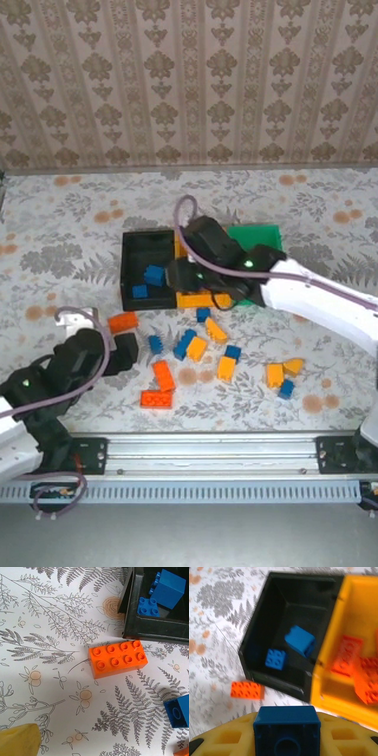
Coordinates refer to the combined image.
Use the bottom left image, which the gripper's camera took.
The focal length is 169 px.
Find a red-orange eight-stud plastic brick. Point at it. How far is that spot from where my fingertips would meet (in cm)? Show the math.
Where the fingertips would meet: pixel (123, 730), depth ≈ 9.4 cm
Red-orange eight-stud plastic brick: pixel (117, 658), depth ≈ 18.9 cm
Ahead = object depth − fingertip depth = 18.9 − 9.4 = 9.5 cm
Right of the fingertips ≈ -0.4 cm
Down from the fingertips ≈ -4.6 cm
Distance = √(ahead² + right² + down²) = √(9.5² + (-0.4)² + (-4.6)²) = 10.6 cm
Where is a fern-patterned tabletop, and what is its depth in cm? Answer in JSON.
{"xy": [32, 651], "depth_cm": 18.9}
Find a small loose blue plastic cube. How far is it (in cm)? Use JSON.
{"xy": [183, 712], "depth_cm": 17.2}
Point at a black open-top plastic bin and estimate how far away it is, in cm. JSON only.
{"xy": [166, 636], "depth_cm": 19.9}
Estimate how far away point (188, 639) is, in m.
0.206
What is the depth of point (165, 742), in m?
0.189
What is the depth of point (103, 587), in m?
0.244
